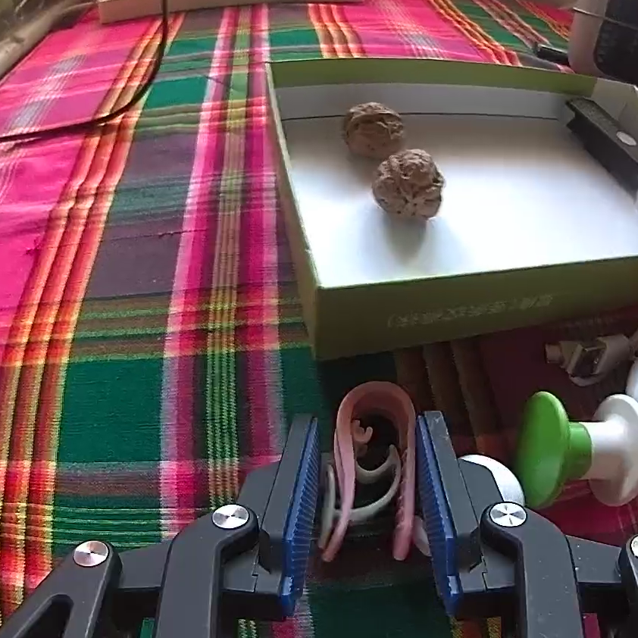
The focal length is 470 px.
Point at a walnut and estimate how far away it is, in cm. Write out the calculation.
Location: (406, 187)
Opposite edges: (373, 179), (442, 186)
Size in the image = √((442 - 373)² + (186 - 179)²) = 69 px
Physical size ≈ 2.7 cm
Depth = focal length · physical size / size in the image = 470 · 2.7 / 69 = 18.4 cm
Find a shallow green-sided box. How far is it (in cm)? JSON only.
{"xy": [533, 235], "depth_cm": 19.4}
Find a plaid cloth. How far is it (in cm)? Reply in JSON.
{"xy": [78, 351], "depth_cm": 14.0}
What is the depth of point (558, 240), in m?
0.195
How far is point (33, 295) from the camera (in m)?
0.150
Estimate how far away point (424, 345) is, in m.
0.157
